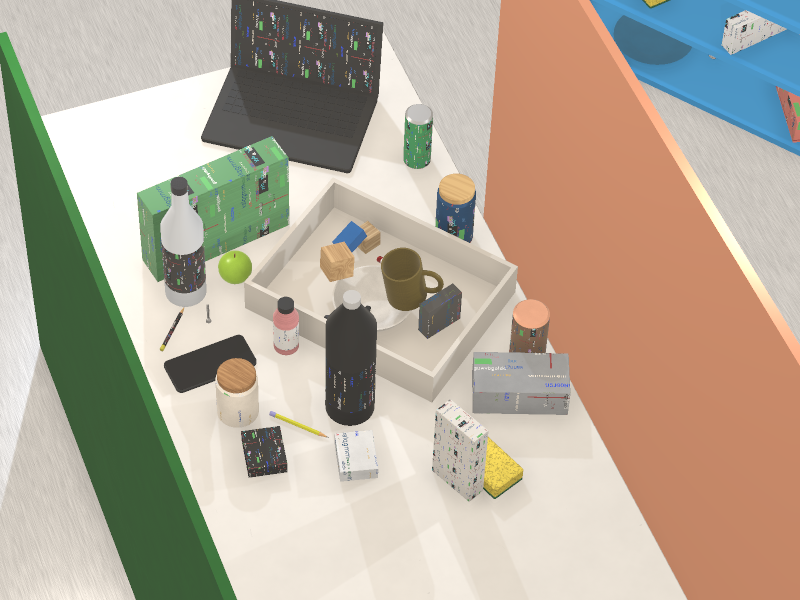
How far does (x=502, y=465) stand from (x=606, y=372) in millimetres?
849

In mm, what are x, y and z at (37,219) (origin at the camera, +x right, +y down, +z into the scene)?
(-703, -156, 4859)

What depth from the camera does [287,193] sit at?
4.647 m

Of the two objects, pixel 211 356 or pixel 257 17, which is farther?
pixel 257 17

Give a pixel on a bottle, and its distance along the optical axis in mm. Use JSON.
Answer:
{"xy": [183, 249], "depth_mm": 4464}

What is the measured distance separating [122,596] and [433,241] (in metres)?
1.019

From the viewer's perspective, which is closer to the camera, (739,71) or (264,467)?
(264,467)

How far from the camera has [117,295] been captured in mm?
4605

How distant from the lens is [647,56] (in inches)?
235.75

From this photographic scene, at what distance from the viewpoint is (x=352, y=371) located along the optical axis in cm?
431.1

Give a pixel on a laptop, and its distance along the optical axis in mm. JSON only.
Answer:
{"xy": [298, 82], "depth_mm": 4934}

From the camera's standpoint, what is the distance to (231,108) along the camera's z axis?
488.6cm

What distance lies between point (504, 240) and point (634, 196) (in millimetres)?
886

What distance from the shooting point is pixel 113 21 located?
19.848ft

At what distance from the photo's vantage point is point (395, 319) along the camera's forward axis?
4.572 metres

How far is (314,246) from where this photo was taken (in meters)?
4.686

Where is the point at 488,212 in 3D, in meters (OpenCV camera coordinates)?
(0.199, -0.197, 5.631)

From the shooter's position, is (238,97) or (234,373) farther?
(238,97)

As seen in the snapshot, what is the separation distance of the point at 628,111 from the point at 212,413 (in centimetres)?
94.9
